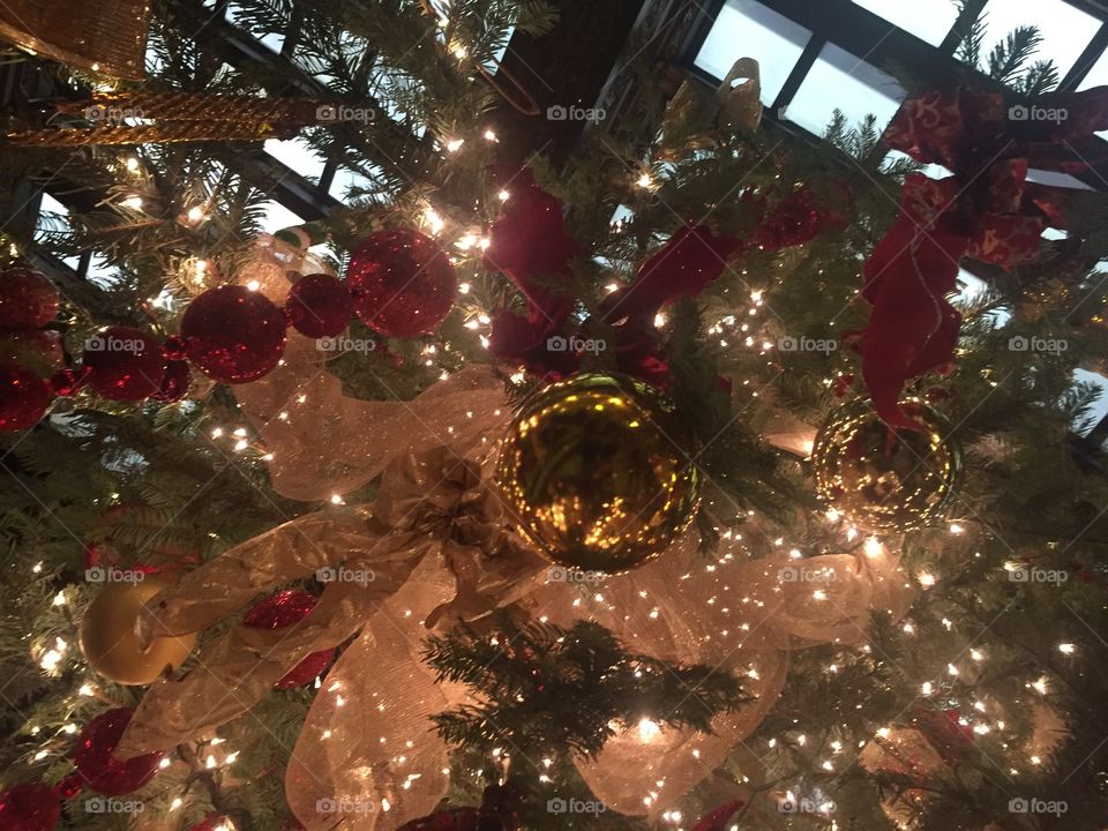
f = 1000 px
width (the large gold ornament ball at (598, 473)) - 110 mm.
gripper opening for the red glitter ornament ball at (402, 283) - 74 mm.
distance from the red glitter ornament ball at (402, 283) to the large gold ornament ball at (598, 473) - 224 mm.
